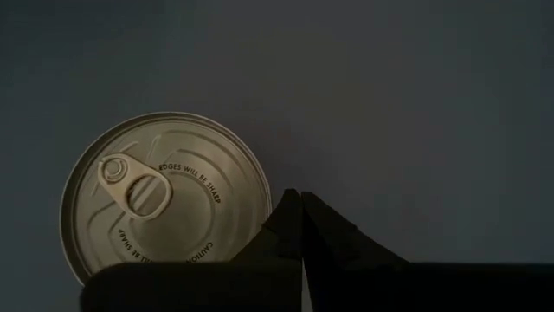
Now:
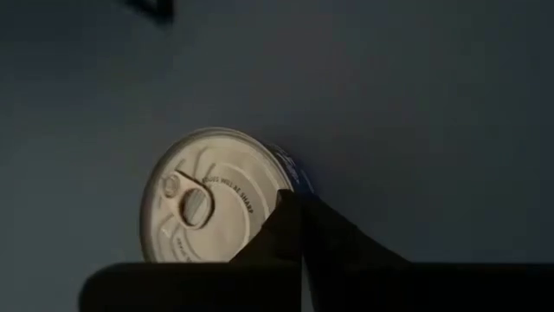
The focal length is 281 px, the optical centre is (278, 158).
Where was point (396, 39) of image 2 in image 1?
[366, 61]
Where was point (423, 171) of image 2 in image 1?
[378, 175]
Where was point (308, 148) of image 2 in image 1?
[282, 144]
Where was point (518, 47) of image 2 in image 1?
[447, 89]
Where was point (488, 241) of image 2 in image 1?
[419, 235]
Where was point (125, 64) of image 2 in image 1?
[68, 15]
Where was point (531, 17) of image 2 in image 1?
[455, 70]
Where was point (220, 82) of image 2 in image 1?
[195, 63]
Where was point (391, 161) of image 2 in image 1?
[354, 164]
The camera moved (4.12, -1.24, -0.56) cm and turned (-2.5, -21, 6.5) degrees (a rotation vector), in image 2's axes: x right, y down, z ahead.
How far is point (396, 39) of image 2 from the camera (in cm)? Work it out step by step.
Match in image 1: (366, 61)
Lens distortion: small
With the camera's turn undone = (366, 61) rotated by (2.5, 21, -6.5) degrees = (487, 7)
Disparity in x = 487 - 396 = 91 px
Pixels from centre = 487 - 278 = 209 px
Depth = (focal length * move right - pixels from centre * move ahead) / disparity = (281 * 4.12 - 209 * (-0.56)) / 91 = (1157.72 - (-117.04)) / 91 = 1274.76 / 91 = 14.0 cm
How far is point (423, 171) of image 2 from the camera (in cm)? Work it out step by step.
Match in image 1: (378, 175)
Lens distortion: small
With the camera's turn undone = (378, 175) rotated by (2.5, 21, -6.5) degrees = (519, 144)
Disparity in x = 519 - 423 = 96 px
Pixels from centre = 519 - 278 = 241 px
Depth = (focal length * move right - pixels from centre * move ahead) / disparity = (281 * 4.12 - 241 * (-0.56)) / 96 = (1157.72 - (-134.96)) / 96 = 1292.68 / 96 = 13.5 cm
